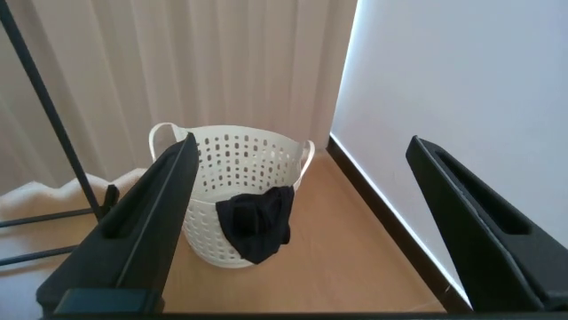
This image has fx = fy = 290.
How far into the scene is the surface at (312, 30), counting from the camera in cm? 106.9 cm
Are the camera and the surface at (288, 150) separated by more than 60 cm? (yes/no) yes
Along the viewing direction, how far away is the surface at (520, 46) in cm? 59.2 cm
How big is the depth gap between the surface at (272, 33) and the surface at (529, 51) in cm? 44.3 cm
What is the true 3D distance from the surface at (520, 46) to the surface at (414, 88) in cm? 29.8 cm
Range to the surface at (434, 20) in cm? 77.2 cm
